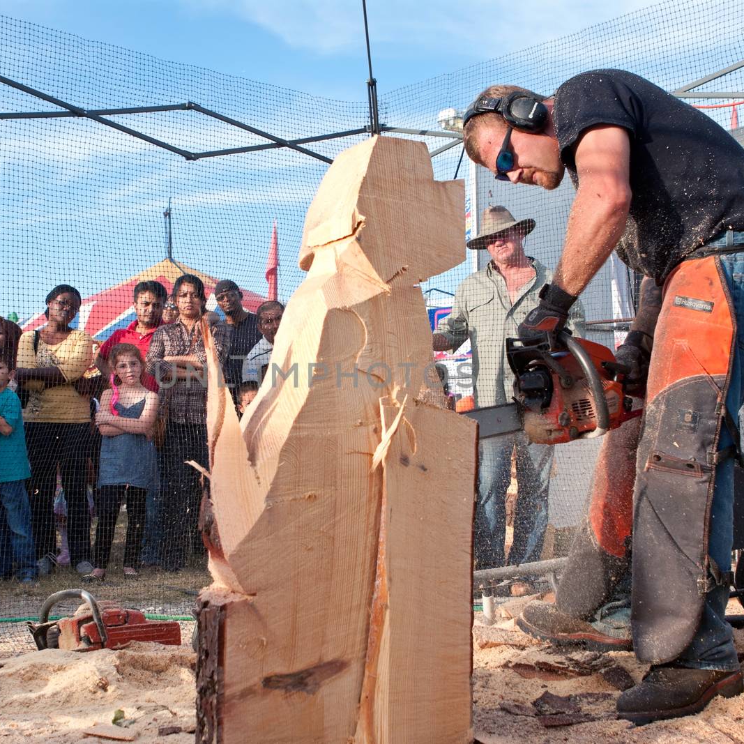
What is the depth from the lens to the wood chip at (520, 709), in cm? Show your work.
Edge pixels: (498, 705), (536, 712)
Physical size across the view ~ 9.6 cm
Apparent size = sqrt((536 - 498)**2 + (712 - 705)**2) = 39 px
Focal length ~ 850 px
Distance from the camera = focal length * physical size / apparent size = 850 * 9.6 / 39 = 209.2 cm
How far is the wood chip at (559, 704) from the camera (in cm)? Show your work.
Edge pixels: (532, 705), (576, 702)
Physical size across the view ~ 11.2 cm
Apparent size = sqrt((576 - 532)**2 + (705 - 702)**2) = 44 px
Distance from the camera = focal length * physical size / apparent size = 850 * 11.2 / 44 = 216.4 cm
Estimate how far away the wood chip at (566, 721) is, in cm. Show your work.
Edge pixels: (539, 722), (594, 717)
Physical size across the view ~ 13.2 cm
Apparent size = sqrt((594 - 539)**2 + (722 - 717)**2) = 55 px
Distance from the camera = focal length * physical size / apparent size = 850 * 13.2 / 55 = 204.0 cm
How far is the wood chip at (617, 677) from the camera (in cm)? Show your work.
Edge pixels: (606, 666), (627, 689)
Physical size across the view ~ 8.8 cm
Apparent size = sqrt((627 - 606)**2 + (689 - 666)**2) = 31 px
Distance from the camera = focal length * physical size / apparent size = 850 * 8.8 / 31 = 241.3 cm
